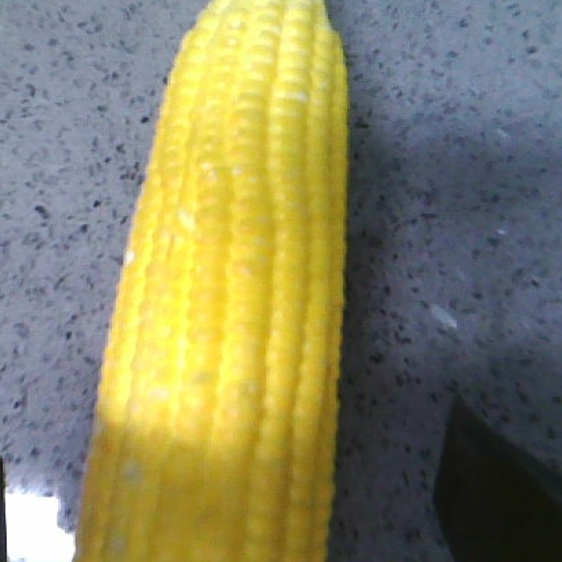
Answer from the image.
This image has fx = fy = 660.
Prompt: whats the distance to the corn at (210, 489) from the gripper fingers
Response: 3 millimetres

